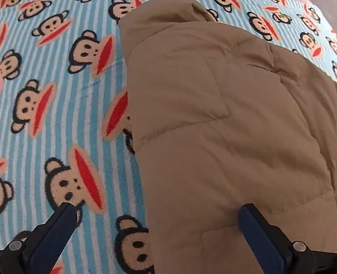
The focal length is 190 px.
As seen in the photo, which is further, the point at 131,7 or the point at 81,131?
the point at 131,7

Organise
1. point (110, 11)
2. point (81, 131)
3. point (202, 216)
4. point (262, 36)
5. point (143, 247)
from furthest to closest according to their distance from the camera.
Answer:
point (262, 36) > point (110, 11) > point (81, 131) > point (143, 247) > point (202, 216)

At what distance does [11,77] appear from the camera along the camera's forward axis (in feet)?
0.73

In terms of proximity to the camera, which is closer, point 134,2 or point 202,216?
point 202,216

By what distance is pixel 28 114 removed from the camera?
0.20m

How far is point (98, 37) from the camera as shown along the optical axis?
253 millimetres

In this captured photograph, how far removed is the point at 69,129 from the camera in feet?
0.68

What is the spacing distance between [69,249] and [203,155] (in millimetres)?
169

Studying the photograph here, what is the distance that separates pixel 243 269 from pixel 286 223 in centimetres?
4.4

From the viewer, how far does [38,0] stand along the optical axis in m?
0.27

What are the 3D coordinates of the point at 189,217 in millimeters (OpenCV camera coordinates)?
(14, 52, 118)

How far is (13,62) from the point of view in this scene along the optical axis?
0.23 m

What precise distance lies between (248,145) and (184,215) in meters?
0.07

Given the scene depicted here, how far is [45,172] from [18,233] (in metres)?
0.09

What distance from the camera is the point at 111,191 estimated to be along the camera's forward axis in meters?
0.19

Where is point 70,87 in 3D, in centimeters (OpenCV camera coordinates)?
(-12.7, -6.6, 22.5)

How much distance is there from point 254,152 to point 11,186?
26.1 centimetres

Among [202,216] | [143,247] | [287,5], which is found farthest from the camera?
[287,5]

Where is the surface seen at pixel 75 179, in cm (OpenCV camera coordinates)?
(-10.1, 4.6, 19.1)

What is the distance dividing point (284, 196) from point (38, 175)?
0.806 ft

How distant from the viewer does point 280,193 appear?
119 mm

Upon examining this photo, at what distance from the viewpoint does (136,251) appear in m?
0.18
